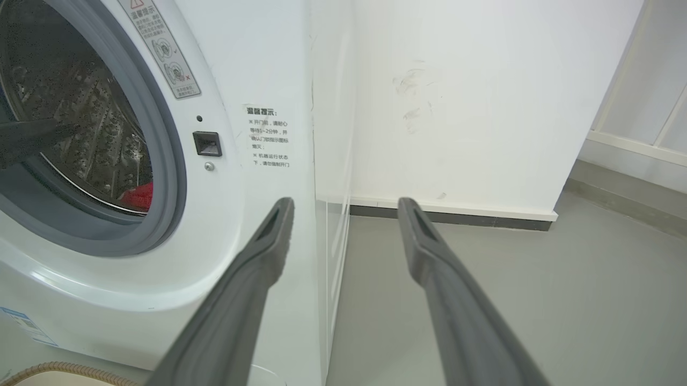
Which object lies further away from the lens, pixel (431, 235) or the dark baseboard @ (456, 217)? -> The dark baseboard @ (456, 217)
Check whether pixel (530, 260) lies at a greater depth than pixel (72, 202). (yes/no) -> Yes
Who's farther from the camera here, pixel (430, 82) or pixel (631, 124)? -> Pixel (631, 124)
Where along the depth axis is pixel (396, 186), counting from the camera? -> Approximately 888 millimetres
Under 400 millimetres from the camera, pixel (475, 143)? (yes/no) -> No
